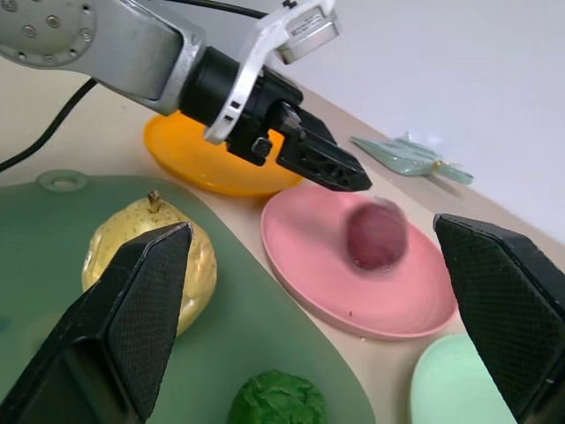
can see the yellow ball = 1
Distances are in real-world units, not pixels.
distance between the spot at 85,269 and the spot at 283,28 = 172 millimeters
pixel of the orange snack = not in frame
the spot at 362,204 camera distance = 365 millimeters
